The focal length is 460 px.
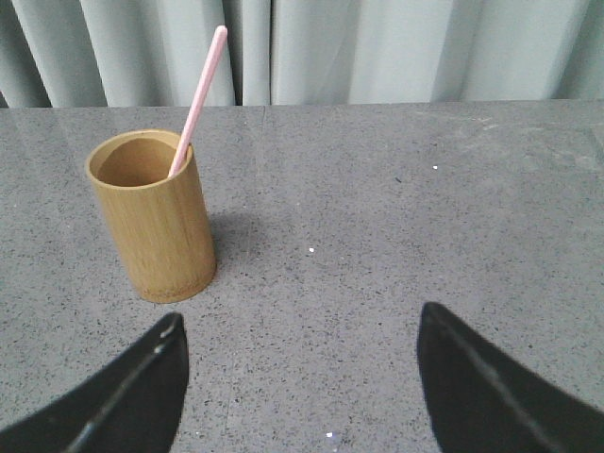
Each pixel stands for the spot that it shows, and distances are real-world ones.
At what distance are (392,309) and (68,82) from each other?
0.575m

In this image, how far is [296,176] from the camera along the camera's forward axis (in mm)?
554

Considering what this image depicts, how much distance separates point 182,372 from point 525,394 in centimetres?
6.9

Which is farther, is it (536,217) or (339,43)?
(339,43)

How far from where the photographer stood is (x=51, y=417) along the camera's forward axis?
0.071 meters

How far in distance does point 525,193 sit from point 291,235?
0.878ft

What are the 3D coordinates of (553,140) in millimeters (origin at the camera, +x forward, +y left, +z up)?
(605, -329, 97)

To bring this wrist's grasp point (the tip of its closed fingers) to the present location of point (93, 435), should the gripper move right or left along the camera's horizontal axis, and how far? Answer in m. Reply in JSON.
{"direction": "left", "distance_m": 0.032}

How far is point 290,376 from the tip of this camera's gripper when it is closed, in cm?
25.7

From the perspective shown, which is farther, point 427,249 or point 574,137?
point 574,137

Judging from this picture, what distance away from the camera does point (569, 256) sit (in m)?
0.448

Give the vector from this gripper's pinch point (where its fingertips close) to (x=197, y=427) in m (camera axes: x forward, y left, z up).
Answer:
(0.211, 0.074, -0.117)

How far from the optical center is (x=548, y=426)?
0.211ft

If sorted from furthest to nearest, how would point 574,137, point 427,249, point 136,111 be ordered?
1. point 136,111
2. point 574,137
3. point 427,249

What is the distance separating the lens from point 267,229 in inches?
18.98

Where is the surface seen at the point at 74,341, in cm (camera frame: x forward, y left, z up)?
(38.3, 18.3, -10.3)

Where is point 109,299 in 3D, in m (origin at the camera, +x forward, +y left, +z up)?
(0.414, 0.167, -0.075)

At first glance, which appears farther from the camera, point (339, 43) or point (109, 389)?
point (339, 43)

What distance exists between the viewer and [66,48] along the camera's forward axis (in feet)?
2.167

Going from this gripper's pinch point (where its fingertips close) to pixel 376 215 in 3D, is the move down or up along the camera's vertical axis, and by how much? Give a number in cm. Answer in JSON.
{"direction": "up", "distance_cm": 3.2}

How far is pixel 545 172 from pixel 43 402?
554 mm

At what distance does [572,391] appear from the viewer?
13.56 inches

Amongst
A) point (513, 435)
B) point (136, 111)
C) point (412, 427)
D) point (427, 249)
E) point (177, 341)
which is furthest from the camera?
point (136, 111)

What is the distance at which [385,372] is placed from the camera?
0.358m

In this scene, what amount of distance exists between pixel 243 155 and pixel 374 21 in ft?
0.874

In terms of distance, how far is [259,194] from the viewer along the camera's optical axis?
0.528 metres
